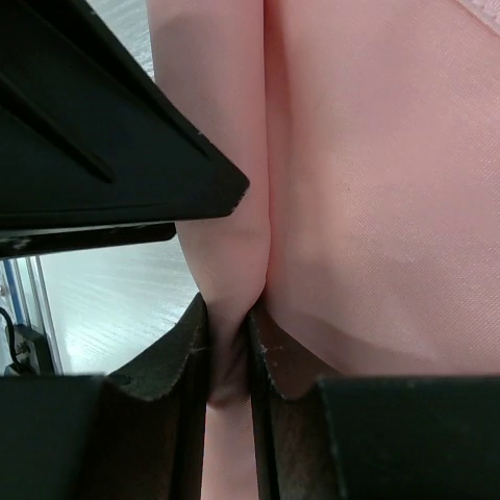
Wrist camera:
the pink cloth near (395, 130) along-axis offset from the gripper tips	0.8 centimetres
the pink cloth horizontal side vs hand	Right
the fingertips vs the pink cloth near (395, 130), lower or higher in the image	Lower
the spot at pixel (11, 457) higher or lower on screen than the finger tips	Lower
